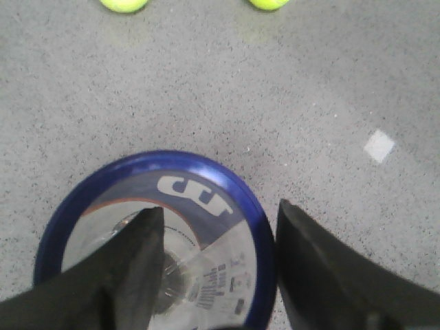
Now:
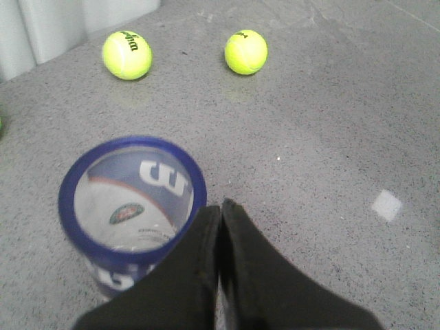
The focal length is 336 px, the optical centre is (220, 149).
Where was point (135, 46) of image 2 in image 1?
out of view
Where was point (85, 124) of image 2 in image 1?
[71, 71]
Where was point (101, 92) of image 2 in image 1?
[88, 28]
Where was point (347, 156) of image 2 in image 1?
[383, 117]
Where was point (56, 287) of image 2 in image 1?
hidden
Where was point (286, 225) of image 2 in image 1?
[313, 201]
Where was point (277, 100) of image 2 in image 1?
[305, 45]
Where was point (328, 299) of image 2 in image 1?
on the gripper
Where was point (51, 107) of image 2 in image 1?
[25, 48]
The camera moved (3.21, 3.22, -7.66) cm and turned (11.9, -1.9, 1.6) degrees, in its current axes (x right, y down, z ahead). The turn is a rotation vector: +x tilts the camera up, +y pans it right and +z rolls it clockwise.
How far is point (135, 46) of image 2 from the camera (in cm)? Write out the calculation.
Match in image 1: out of view, so can't triangulate
Depth ≈ 46.1 cm
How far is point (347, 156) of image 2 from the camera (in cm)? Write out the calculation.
Match in image 1: (383, 117)
Lens distortion: small
With the camera's turn undone = (383, 117) rotated by (-11.9, 1.9, -1.6) degrees = (397, 182)
Shift in x = 397 - 347 = 50 px
Pixels from centre = 397 - 220 = 177 px
Depth = (focal length · move right - pixels from centre · move ahead) / shift = (336 · 3.21 - 177 · (-7.66)) / 50 = (1078.56 - (-1355.82)) / 50 = 2434.38 / 50 = 48.7 cm
